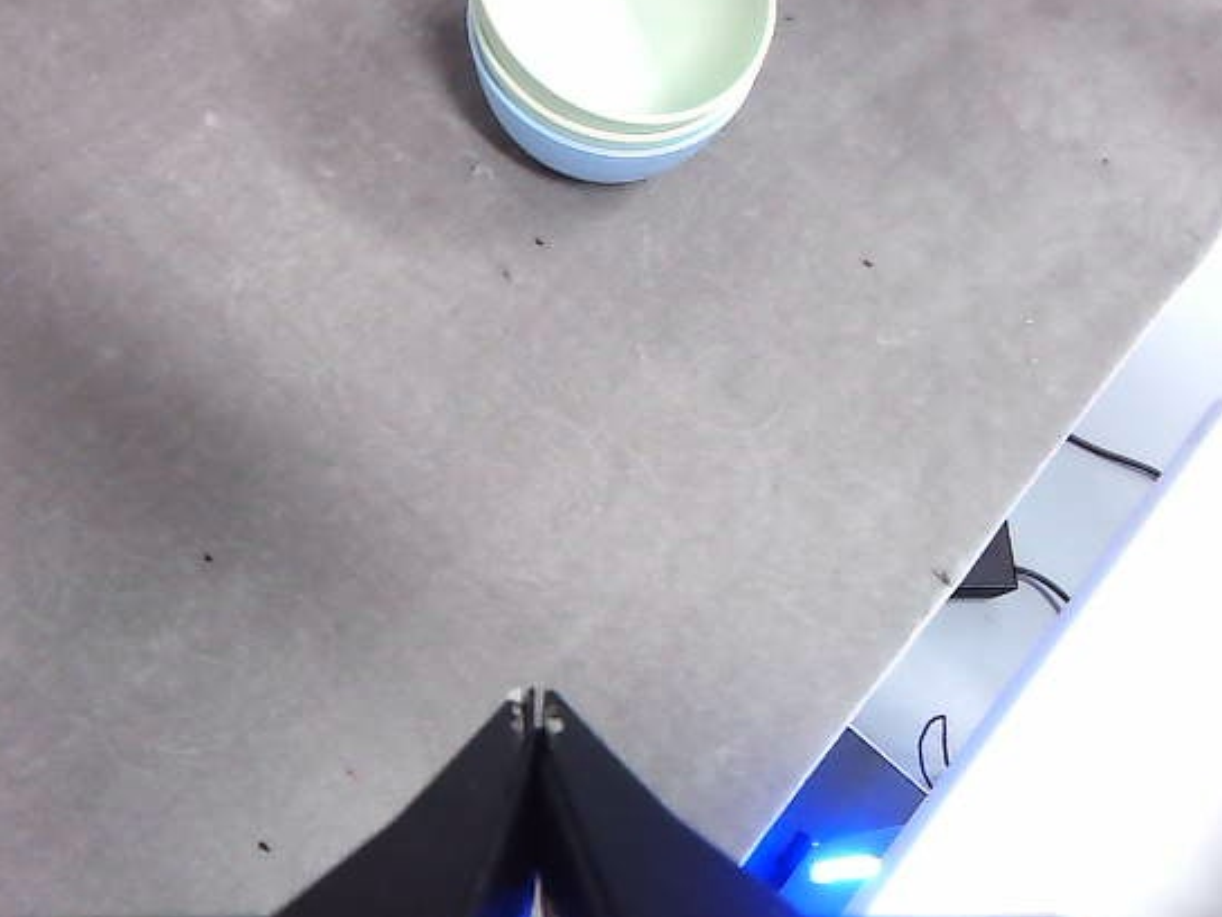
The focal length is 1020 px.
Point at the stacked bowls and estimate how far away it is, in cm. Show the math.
Pixel: (624, 75)
Opposite edges: (478, 82), (754, 82)
Size in the image = 754 - 478 = 276 px
Actual size ≈ 12.8 cm
Distance = focal length * actual size / size in the image = 1020 * 12.8 / 276 = 47.3 cm
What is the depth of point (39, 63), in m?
0.500
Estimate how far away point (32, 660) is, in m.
0.421
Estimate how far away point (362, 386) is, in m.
0.470
